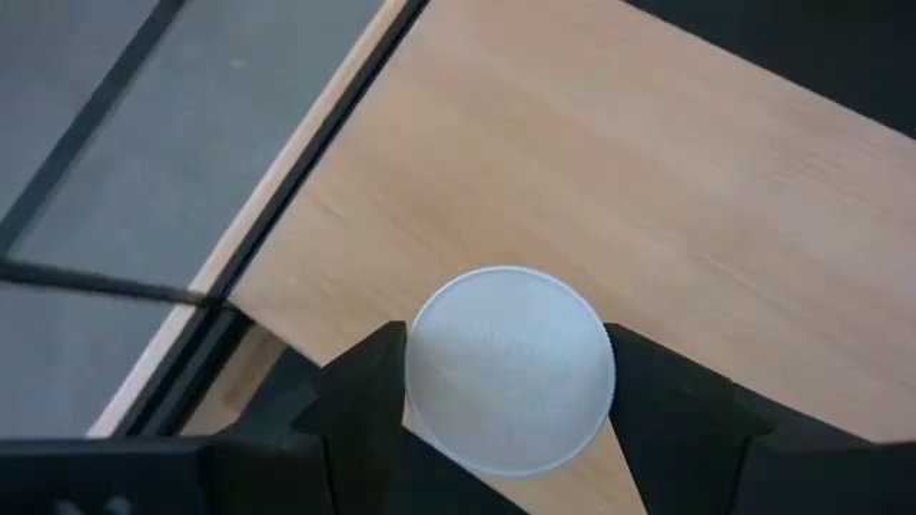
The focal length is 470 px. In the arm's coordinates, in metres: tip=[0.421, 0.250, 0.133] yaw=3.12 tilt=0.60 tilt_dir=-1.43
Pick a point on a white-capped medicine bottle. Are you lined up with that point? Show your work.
White-capped medicine bottle: pixel (511, 368)
Spot straight below the gripper: (504, 342)
Gap right in the image ≈ 0.001 m
Gap up in the image ≈ -0.007 m
Image right, in the arm's axes = (cos(yaw), sin(yaw)) = (cos(3.12), sin(3.12)) = (-1.000, 0.022)
Image up, in the arm's axes = (-sin(yaw), cos(yaw)) = (-0.022, -1.000)
Move = gap right · image right + gap up · image up = 0.001 · (-1.000, 0.022) + (-0.007) · (-0.022, -1.000) = (-0.001, 0.007) m
New position = tip + move = (0.421, 0.250) + (-0.001, 0.007) = (0.420, 0.257) m
Length of the move = √((-0.001)² + 0.007²) = 0.007 m
Lined up (within 0.02 m)? 0.007 < 0.02, so yes
